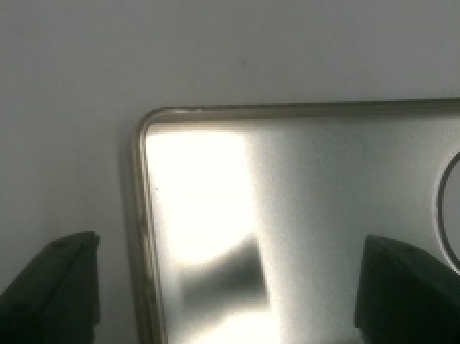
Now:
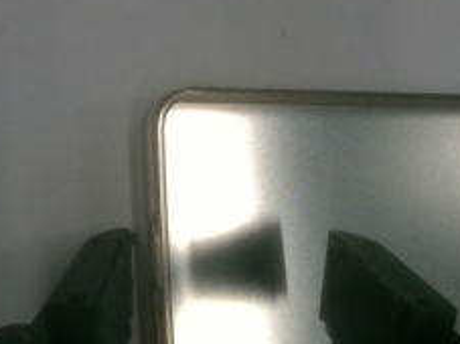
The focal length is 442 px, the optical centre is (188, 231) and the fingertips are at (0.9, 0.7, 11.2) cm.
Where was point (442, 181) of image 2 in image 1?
[401, 179]
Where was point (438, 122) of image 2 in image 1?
[391, 126]
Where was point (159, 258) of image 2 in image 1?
[149, 256]
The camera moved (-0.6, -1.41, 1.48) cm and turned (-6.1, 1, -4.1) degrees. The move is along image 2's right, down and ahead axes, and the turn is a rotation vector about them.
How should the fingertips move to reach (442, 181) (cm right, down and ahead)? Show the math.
Match in image 1: (401, 179)
Lens distortion: small
Without the rotation = (401, 179) rotated by (6.1, -1, 4.1) degrees = (400, 147)
Parallax in x = 400 − 442 = -42 px
Pixels from centre = 400 − 188 = 212 px
Depth = (focal length × move right − pixels from centre × move ahead) ÷ parallax = (442 × (-0.6) − 212 × 1.48) ÷ (-42) = (-265.2 − 313.76) ÷ (-42) = -578.96 ÷ (-42) = 13.8 cm
Right of the camera = (x − centre x) × depth ÷ focal length = (442 − 188) × 13.8 ÷ 442 = 7.9 cm
Down from the camera = (y − centre y) × depth ÷ focal length = (181 − 231) × 13.8 ÷ 442 = -1.6 cm
Offset = (right, down, depth) − fingertips = (7.9, -1.6, 13.8) − (0.9, 0.7, 11.2) = (7.0, -2.3, 2.6) cm
Is that point where the fingertips would close? no
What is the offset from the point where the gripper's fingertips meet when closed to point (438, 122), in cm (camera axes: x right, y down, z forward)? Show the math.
Match in image 1: (391, 126)
Lens distortion: small
Without the rotation = (391, 126) rotated by (6.1, -1, 4.1) degrees = (396, 91)
Parallax in x = 396 − 438 = -42 px
Pixels from centre = 396 − 188 = 208 px
Depth = (focal length × move right − pixels from centre × move ahead) ÷ parallax = (442 × (-0.6) − 208 × 1.48) ÷ (-42) = (-265.2 − 307.84) ÷ (-42) = -573.04 ÷ (-42) = 13.6 cm
Right of the camera = (x − centre x) × depth ÷ focal length = (438 − 188) × 13.6 ÷ 442 = 7.7 cm
Down from the camera = (y − centre y) × depth ÷ focal length = (122 − 231) × 13.6 ÷ 442 = -3.4 cm
Offset = (right, down, depth) − fingertips = (7.7, -3.4, 13.6) − (0.9, 0.7, 11.2) = (6.8, -4.1, 2.4) cm
Is that point where the fingertips would close? no
